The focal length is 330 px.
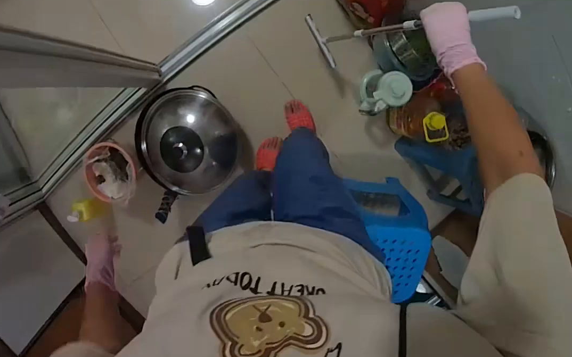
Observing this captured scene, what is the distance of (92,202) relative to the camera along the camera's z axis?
1.134m

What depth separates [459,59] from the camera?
0.408 m

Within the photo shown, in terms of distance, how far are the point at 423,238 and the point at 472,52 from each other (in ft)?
2.288

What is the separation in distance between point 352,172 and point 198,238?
1.075 meters

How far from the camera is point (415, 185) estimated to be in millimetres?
1373

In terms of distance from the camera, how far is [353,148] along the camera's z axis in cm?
137.1

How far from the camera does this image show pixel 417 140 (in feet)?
4.114

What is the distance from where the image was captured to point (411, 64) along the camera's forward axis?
3.238ft

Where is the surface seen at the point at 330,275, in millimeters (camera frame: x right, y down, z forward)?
(51, 114, 370)

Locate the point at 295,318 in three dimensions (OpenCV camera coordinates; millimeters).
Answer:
(7, 118, 259)

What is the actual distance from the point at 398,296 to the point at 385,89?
0.667 m

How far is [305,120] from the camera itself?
123.3cm

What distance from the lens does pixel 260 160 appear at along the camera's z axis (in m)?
1.286

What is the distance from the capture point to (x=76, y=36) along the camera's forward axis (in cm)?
166.7

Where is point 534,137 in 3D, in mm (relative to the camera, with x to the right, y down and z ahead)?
(769, -103, 795)
